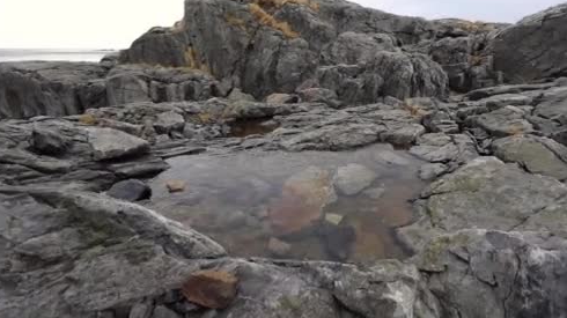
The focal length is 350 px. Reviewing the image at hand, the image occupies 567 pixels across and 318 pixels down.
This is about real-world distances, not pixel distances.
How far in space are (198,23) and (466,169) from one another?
32.5 meters

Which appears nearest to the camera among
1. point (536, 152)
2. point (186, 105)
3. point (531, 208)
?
point (531, 208)

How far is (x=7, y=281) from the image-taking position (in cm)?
576

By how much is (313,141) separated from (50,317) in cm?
1043

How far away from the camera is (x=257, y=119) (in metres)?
19.9

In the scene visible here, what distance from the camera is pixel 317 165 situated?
12035 mm

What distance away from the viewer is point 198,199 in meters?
10.1

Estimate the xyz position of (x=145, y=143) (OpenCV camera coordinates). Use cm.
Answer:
(-519, -57, 1329)

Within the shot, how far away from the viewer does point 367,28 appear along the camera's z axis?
38.9 meters

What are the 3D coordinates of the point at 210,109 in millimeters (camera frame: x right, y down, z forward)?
(-4404, -3013, 21081)

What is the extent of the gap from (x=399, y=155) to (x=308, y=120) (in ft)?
19.5

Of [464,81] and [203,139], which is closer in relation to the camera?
[203,139]

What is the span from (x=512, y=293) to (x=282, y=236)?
469cm

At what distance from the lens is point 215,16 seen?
34758 millimetres

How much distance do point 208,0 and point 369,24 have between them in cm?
1791

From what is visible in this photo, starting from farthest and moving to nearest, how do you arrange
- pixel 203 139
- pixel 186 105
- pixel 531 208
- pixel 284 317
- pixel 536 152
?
pixel 186 105
pixel 203 139
pixel 536 152
pixel 531 208
pixel 284 317

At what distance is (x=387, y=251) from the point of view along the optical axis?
7487mm

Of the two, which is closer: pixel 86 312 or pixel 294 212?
pixel 86 312

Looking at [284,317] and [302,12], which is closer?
[284,317]

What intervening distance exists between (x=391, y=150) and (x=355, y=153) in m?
1.40

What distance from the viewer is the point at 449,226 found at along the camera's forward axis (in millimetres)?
7811

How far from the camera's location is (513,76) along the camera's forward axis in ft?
84.0

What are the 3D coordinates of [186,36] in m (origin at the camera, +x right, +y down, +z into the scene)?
(-9.84, -12.58, 35.78)
